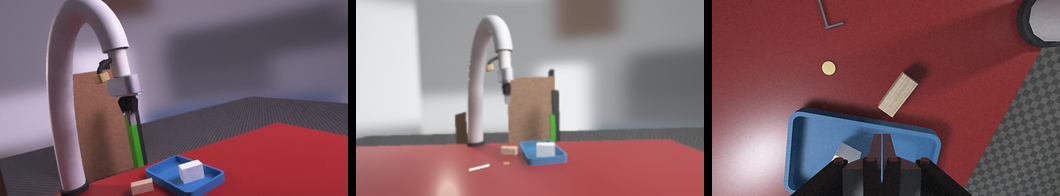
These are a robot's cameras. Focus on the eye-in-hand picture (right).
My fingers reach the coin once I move 9 cm to the left, 4 cm up and 21 cm forward.
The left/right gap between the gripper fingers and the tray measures 10 cm to the left.
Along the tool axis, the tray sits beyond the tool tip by 22 cm.
